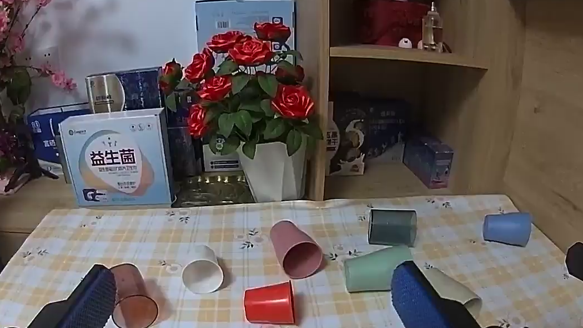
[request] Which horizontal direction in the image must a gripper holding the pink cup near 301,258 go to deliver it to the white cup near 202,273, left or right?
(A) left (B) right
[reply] A
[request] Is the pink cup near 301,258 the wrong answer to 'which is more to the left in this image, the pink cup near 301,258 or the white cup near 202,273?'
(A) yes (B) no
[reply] A
